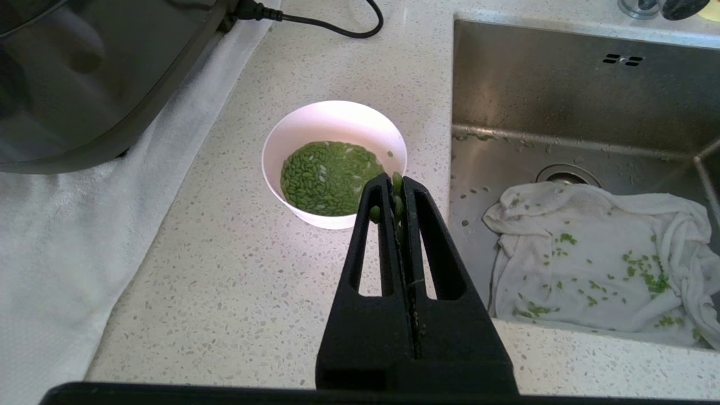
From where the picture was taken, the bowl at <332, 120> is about 13.3 inches away.
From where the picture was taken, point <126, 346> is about 10.5 inches away.
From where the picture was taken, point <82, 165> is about 10.7 inches away.
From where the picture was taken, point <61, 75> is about 8.8 inches away.
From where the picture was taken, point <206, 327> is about 10.8 inches away.
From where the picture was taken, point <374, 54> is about 16.8 inches away.
